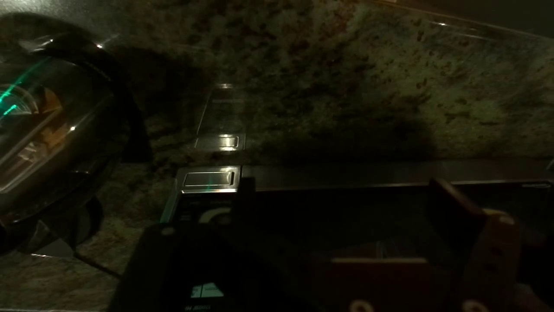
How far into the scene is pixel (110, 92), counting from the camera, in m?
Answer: 0.372 m
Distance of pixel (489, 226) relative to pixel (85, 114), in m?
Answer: 0.391 m
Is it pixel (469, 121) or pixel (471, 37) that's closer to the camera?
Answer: pixel (471, 37)
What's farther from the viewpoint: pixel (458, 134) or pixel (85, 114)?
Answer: pixel (458, 134)
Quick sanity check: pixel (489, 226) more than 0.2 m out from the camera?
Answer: no
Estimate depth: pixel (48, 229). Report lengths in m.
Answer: 0.276 m
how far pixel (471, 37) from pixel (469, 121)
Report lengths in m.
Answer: 0.121 m
